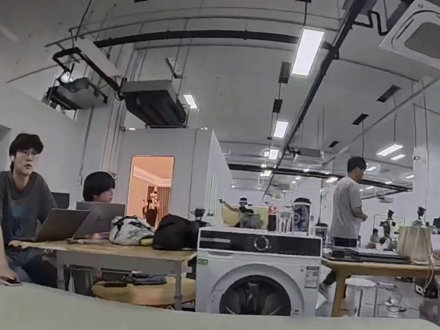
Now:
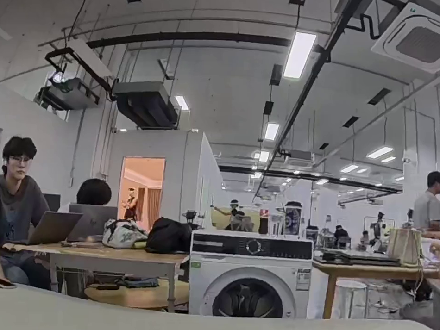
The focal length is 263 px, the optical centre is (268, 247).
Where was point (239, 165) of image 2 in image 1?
[249, 163]
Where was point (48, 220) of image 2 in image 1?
[55, 217]
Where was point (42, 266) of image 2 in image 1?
[49, 263]
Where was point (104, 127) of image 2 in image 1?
[113, 126]
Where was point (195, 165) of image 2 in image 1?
[204, 164]
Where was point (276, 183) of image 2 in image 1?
[285, 181]
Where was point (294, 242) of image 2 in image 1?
[303, 239]
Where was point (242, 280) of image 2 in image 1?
[249, 277]
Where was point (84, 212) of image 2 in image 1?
[91, 209]
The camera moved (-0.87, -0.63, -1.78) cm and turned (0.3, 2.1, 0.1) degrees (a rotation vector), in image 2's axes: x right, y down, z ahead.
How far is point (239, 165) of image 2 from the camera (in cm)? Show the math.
In image 1: (249, 163)
Lens distortion: small
Without the rotation = (249, 163) rotated by (-0.3, -2.1, -0.1) degrees = (239, 164)
Disparity in y = 164 - 165 = -1 px, too small to triangulate
Depth: about 835.0 cm
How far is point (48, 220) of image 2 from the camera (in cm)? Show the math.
In image 1: (55, 217)
Lens distortion: too large to triangulate
Depth: about 98.8 cm
